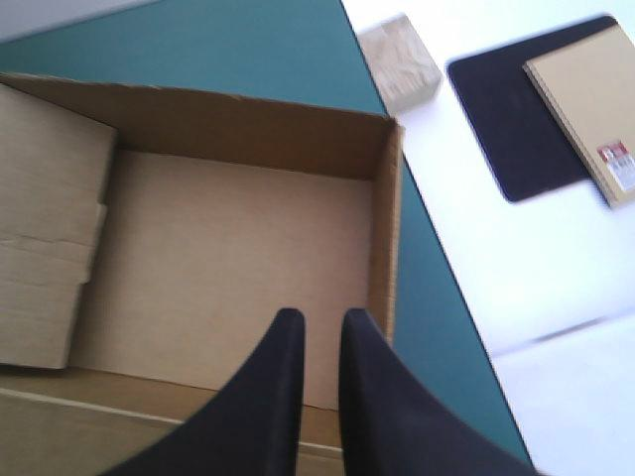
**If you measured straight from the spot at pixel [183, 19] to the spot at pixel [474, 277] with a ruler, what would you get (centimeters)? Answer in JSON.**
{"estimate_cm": 37.7}

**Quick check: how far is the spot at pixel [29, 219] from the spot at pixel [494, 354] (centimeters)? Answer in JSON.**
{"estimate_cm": 38.7}

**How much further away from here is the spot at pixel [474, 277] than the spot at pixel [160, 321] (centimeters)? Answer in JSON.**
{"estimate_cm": 7.2}

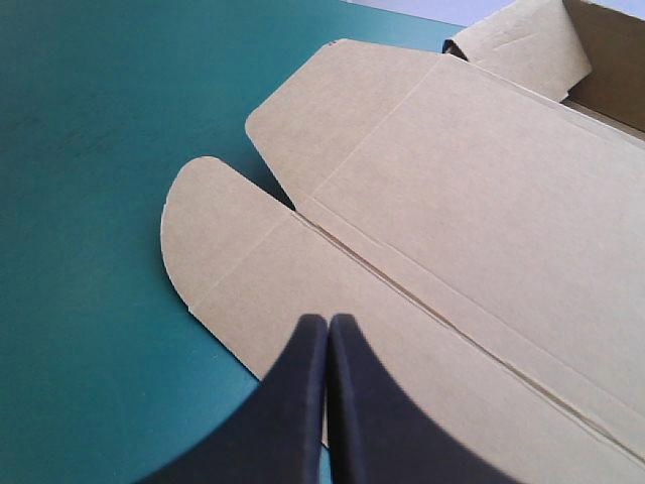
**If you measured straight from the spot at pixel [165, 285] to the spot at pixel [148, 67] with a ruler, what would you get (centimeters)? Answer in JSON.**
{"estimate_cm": 28.6}

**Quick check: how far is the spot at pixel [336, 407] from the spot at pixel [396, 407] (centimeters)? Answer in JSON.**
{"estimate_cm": 1.4}

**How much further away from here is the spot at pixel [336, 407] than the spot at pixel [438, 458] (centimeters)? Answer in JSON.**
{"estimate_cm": 2.5}

